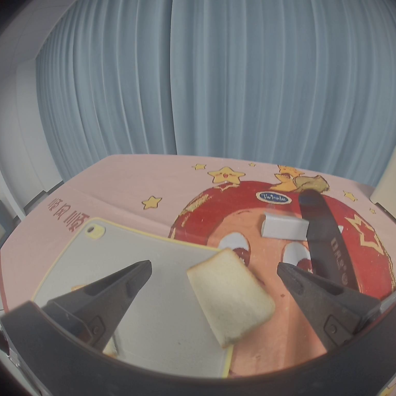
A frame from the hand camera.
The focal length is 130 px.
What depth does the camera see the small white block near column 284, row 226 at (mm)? Estimated at 146 millimetres.
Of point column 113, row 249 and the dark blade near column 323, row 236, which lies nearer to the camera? The dark blade near column 323, row 236 is closer.
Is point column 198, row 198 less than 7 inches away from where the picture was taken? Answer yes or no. no
